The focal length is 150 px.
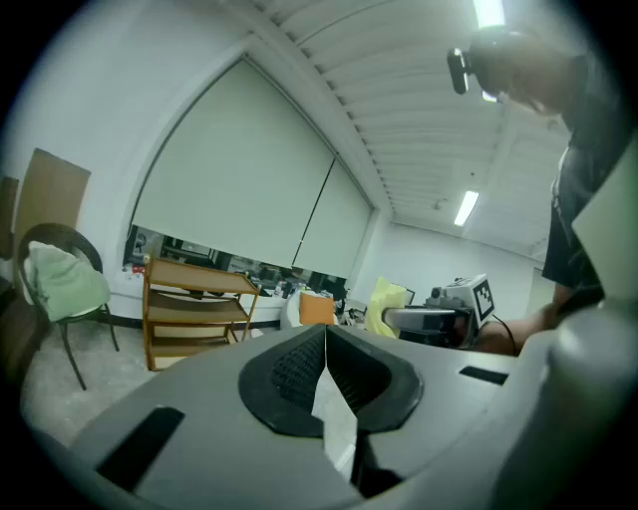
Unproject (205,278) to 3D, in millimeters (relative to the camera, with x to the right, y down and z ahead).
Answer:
(-715, 151, 782)

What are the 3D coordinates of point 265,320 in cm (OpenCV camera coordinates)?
(-68.1, 79.5, 165.1)

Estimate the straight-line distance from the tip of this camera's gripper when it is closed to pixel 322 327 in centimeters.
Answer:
0.9

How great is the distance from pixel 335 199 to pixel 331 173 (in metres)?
0.406

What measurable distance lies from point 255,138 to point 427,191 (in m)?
2.883

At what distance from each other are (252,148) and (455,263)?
4308 mm

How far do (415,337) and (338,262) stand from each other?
2658 millimetres

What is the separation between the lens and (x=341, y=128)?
5.298 ft

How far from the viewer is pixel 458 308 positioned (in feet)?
0.553

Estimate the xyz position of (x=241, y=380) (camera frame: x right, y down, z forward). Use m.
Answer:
(-0.031, 0.049, 0.044)

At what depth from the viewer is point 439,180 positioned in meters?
1.992

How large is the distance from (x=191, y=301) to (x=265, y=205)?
1109mm

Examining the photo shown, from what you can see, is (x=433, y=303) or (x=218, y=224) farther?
(x=218, y=224)

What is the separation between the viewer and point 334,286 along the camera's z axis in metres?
3.005

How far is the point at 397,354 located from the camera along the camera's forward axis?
0.207ft

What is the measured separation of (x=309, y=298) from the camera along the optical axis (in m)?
1.741

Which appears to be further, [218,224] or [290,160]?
[290,160]

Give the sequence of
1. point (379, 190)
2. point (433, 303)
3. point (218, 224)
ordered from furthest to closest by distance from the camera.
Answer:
point (379, 190), point (218, 224), point (433, 303)

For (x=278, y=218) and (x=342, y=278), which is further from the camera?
(x=342, y=278)

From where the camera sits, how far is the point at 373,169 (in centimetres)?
245.2

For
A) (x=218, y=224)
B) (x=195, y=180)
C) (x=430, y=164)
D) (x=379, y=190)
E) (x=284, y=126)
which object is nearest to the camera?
(x=195, y=180)

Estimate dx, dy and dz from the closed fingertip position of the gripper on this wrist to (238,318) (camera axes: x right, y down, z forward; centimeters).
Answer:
(-58.9, 39.4, 80.8)

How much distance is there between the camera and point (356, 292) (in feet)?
11.035

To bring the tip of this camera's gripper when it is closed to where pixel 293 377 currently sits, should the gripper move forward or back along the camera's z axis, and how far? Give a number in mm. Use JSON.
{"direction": "back", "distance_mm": 39}

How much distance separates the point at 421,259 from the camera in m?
3.311

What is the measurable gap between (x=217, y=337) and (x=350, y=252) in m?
2.626

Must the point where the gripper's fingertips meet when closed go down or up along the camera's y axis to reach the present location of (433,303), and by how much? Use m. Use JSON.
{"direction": "down", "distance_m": 0.033}
